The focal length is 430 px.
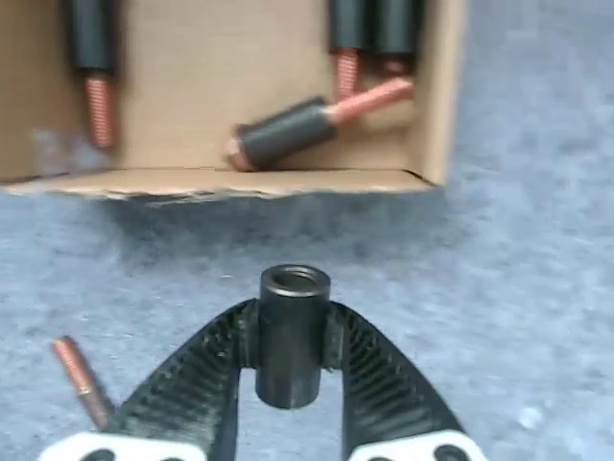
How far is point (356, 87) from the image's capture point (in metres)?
0.174

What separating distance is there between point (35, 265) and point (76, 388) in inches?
2.51

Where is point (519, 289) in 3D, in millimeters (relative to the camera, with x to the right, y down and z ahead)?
(86, 25, 186)

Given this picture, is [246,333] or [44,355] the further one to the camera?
[44,355]

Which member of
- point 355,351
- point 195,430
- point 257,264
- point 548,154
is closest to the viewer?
point 195,430

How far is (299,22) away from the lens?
0.172 metres

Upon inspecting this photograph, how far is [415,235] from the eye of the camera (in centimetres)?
18.6

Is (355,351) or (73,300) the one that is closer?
(355,351)

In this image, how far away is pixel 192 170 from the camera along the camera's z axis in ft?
0.604

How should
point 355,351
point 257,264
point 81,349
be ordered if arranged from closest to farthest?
1. point 355,351
2. point 257,264
3. point 81,349

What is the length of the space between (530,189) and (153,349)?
0.186m

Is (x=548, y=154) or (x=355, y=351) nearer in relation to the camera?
(x=355, y=351)

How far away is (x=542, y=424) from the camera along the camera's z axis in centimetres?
19.8

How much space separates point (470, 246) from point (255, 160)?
97 millimetres

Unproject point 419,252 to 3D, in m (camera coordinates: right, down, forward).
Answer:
(0.044, 0.009, 0.188)

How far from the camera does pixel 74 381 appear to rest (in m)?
0.214

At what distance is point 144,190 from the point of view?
14.2 centimetres

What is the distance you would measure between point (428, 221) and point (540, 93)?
2.55 inches

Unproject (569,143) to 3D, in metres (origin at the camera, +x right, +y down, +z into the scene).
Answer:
(0.099, -0.034, 0.171)

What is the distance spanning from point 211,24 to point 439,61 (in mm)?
99

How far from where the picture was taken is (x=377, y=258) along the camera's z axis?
191 mm

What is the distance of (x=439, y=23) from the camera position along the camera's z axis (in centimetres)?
13.1

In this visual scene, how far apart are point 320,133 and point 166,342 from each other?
0.128 metres
